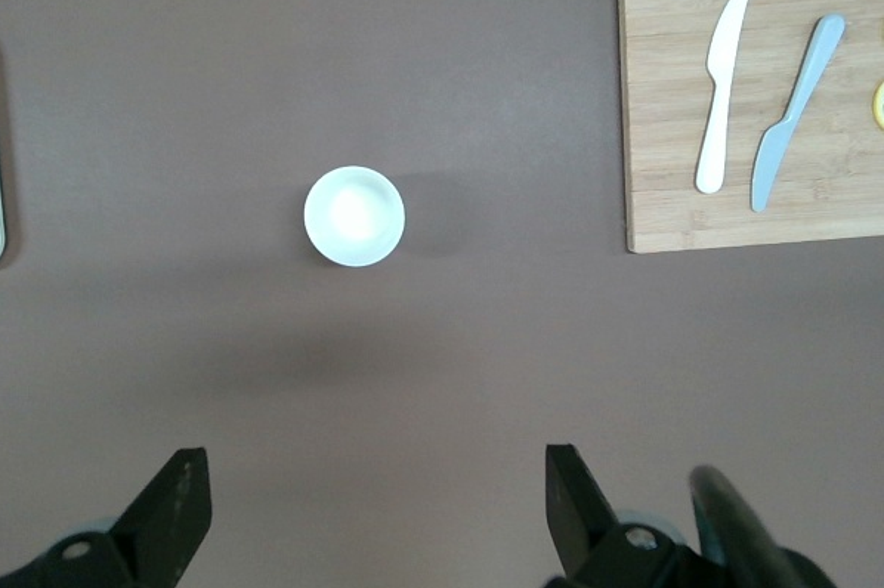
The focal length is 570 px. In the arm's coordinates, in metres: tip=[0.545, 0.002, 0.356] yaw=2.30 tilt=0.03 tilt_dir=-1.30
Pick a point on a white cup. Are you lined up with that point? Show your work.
White cup: pixel (354, 213)
Where the gripper would land: (408, 271)
Error right in the picture ≈ -0.042 m
Error up in the picture ≈ 0.055 m
Picture right, in the arm's axes = (cos(yaw), sin(yaw)) = (cos(2.30), sin(2.30)) = (-0.666, 0.746)
Picture up, in the arm's axes = (-sin(yaw), cos(yaw)) = (-0.746, -0.666)
Move = error right * picture right + error up * picture up = -0.042 * (-0.666, 0.746) + 0.055 * (-0.746, -0.666) = (-0.013, -0.068) m
Goal = tip + move = (0.545, 0.002) + (-0.013, -0.068) = (0.532, -0.066) m
Distance to move = sqrt((-0.013)^2 + (-0.068)^2) = 0.069 m
Lined up (within 0.02 m)? 0.069 >= 0.02, so no
